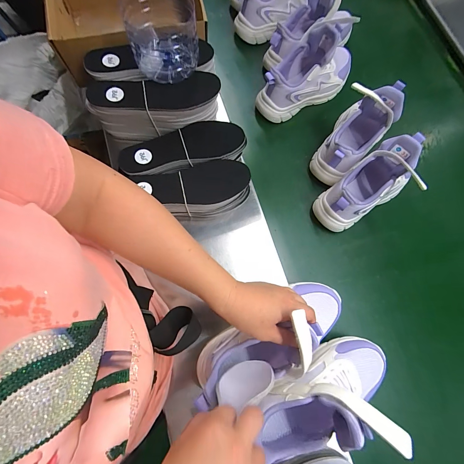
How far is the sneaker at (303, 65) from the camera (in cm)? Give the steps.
Edges: (259, 112), (343, 27)
True span parallel to the image plane: about 23.3 cm
Apparent span = sqrt((343 - 259)^2 + (112 - 27)^2) = 120 px
Focal length: about 270 px
Distance = focal length * true span / apparent span = 270 * 23.3 / 120 = 52.4 cm
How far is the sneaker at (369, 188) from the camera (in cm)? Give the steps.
Edges: (311, 209), (420, 154)
True span parallel to the image plane: about 21.0 cm
Apparent span = sqrt((420 - 311)^2 + (209 - 154)^2) = 122 px
Distance = focal length * true span / apparent span = 270 * 21.0 / 122 = 46.5 cm
